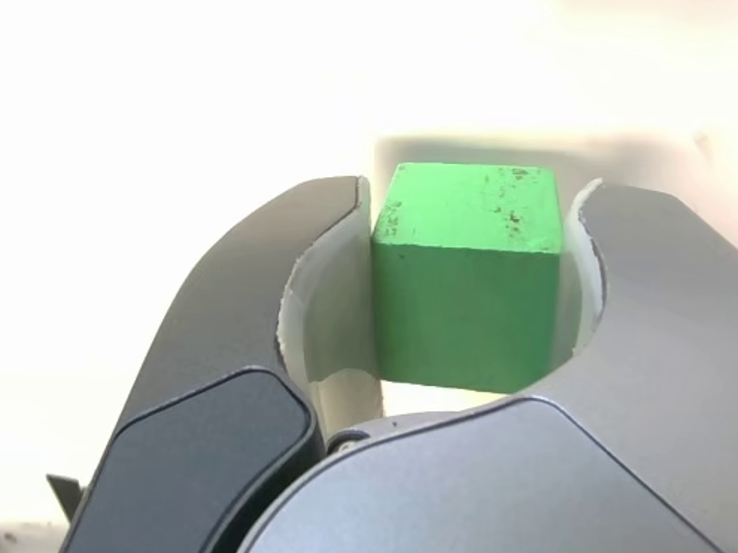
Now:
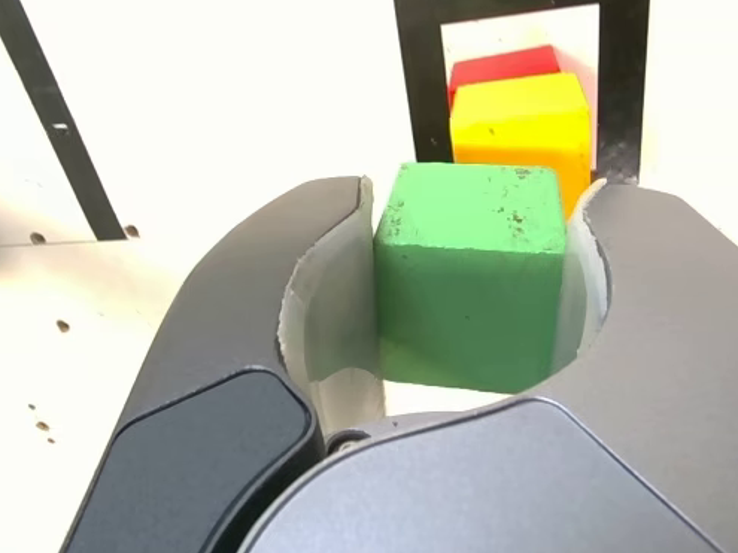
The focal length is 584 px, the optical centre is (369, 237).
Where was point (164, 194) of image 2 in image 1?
out of view
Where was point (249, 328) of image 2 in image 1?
on the gripper
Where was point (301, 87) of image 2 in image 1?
out of view
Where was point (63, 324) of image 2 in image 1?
out of view
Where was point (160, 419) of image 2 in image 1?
on the gripper
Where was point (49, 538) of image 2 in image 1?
out of view
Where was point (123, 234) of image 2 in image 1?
out of view
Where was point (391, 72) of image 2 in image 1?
out of view
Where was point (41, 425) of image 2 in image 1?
out of view
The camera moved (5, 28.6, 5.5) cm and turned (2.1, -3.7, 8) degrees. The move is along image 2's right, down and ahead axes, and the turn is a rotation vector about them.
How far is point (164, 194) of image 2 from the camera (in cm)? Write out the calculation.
Same point in image 1: out of view, so can't triangulate
Estimated depth: about 30.7 cm
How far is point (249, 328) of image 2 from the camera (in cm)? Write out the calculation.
Same point in image 1: it moves with the camera, so can't triangulate
Estimated depth: about 8.0 cm
